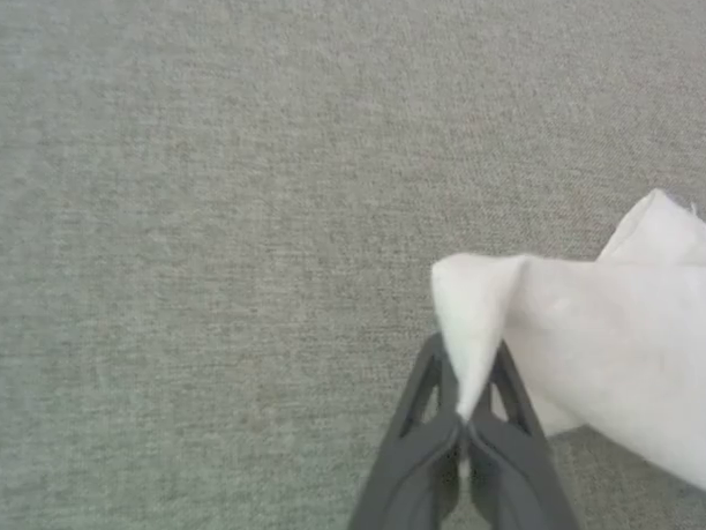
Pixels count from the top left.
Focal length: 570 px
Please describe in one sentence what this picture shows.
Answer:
A dark gripper is pinching the edge of a piece of white cloth above a grey, woven-looking surface.
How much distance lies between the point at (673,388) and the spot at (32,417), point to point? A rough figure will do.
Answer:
Around 12 cm.
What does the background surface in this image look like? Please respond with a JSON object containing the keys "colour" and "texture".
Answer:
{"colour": "grey", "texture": "woven fabric"}
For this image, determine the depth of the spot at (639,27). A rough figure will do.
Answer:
It's 22 cm away.
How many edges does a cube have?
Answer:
Twelve edges
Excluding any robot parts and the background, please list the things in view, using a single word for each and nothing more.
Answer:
Cloth
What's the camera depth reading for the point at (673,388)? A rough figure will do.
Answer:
Estimated at 10 cm.
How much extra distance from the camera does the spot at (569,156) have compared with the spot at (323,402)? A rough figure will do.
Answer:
That's about 5 cm.
